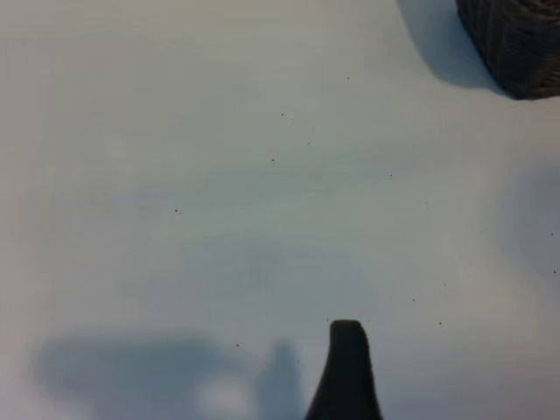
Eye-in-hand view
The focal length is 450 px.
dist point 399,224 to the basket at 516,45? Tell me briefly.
Approximately 7.6 inches.
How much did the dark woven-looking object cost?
Can't tell from the photo.
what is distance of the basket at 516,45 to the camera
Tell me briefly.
Estimated at 15.9 inches.
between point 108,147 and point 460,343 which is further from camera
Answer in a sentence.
That's point 108,147.
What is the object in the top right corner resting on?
A pale, flat surface.
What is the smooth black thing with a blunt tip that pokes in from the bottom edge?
It looks like a finger of the gripper.
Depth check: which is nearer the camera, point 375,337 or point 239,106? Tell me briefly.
Going with point 375,337.
